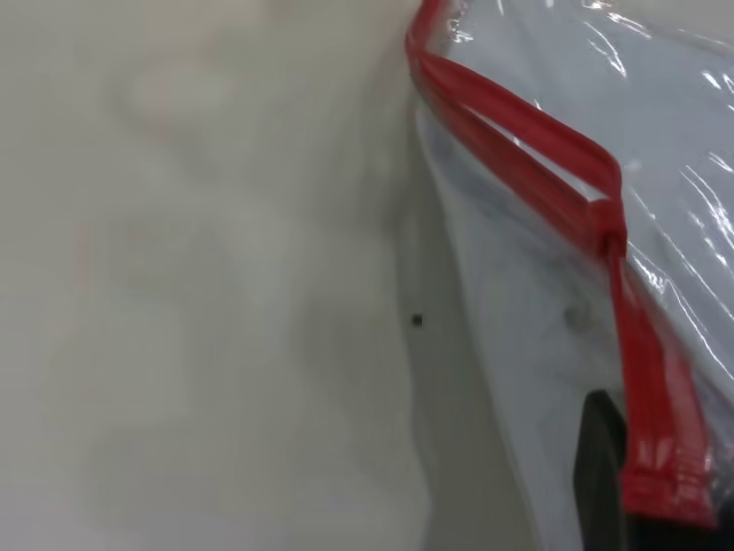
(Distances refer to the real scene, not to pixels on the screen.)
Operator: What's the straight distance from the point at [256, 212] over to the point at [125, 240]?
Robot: 4.9 cm
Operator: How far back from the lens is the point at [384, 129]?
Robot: 29.7 cm
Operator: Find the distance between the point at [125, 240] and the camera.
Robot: 26.0 cm
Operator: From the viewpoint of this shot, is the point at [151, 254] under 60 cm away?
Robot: Yes
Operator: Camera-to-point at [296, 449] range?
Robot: 22.4 cm
